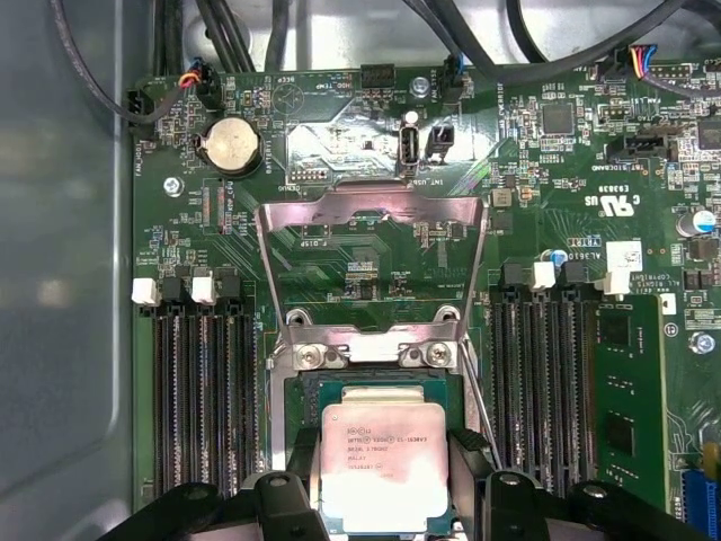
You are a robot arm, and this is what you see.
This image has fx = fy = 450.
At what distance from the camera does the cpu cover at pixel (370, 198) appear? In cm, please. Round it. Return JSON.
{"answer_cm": 17}
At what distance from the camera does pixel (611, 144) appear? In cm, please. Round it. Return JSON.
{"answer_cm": 16}
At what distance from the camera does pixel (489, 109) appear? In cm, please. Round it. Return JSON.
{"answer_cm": 17}
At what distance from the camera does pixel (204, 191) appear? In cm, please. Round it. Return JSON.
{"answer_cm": 17}
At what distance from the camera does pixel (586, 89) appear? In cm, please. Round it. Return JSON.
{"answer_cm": 17}
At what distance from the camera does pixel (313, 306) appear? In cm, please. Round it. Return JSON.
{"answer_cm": 17}
